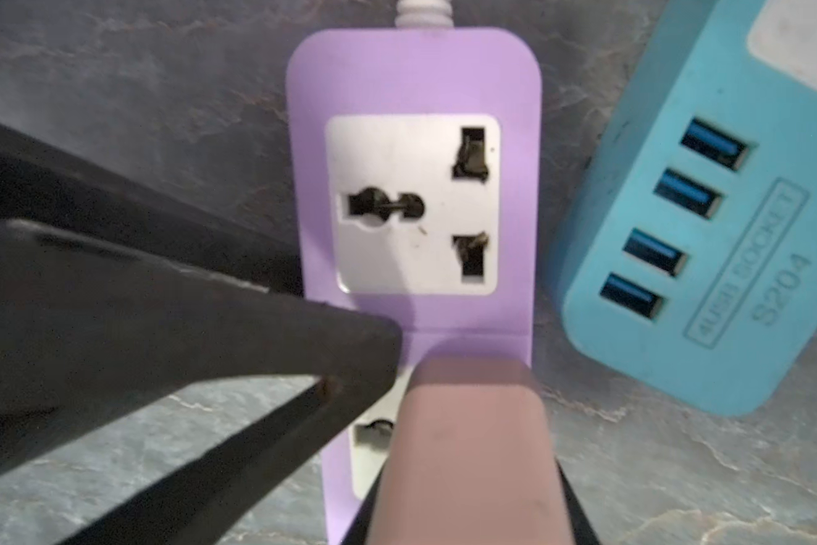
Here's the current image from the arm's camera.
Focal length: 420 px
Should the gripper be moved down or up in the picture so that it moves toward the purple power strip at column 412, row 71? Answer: up
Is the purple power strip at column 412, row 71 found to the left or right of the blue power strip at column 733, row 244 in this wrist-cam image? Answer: left
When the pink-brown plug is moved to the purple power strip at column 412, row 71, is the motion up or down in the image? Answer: up
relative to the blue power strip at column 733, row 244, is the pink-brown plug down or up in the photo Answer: down
